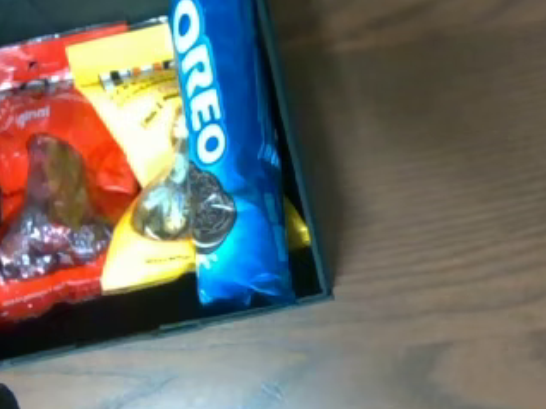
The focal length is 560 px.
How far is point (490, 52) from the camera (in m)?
0.331
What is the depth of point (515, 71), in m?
0.329
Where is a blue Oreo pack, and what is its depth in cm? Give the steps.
Position in the image: (244, 272)
Edges: (188, 124), (270, 115)
Apparent size = √((270 − 188)² + (124 − 115)²) = 82 px
Actual size ≈ 3.8 cm
Distance = focal length × actual size / apparent size = 560 × 3.8 / 82 = 26.0 cm
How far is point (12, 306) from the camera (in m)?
0.295
